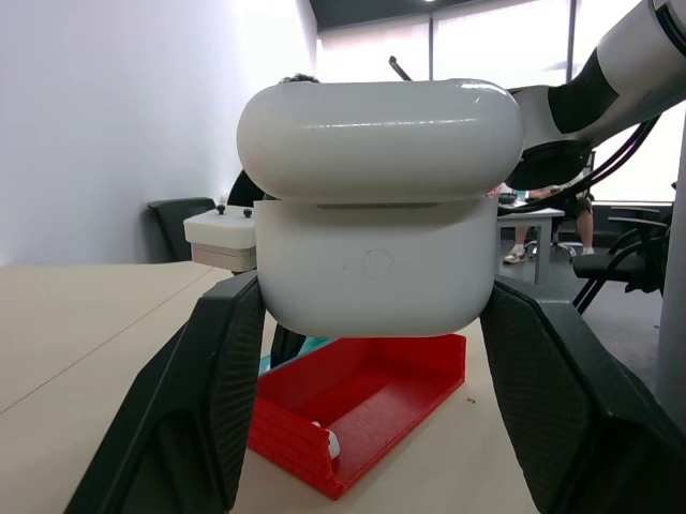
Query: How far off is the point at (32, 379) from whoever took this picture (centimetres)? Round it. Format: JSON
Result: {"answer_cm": 37}
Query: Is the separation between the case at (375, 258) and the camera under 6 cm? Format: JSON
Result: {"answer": false}
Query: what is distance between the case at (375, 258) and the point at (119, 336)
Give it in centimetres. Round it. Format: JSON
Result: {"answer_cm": 46}
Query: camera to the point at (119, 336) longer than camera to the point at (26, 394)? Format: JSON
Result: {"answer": true}
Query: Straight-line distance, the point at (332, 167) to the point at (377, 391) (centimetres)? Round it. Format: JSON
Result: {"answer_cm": 27}
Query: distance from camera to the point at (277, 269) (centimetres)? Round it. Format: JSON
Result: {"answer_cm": 9}
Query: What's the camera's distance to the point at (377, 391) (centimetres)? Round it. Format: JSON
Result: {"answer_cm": 32}
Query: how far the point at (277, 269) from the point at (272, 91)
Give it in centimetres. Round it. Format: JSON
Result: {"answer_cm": 3}
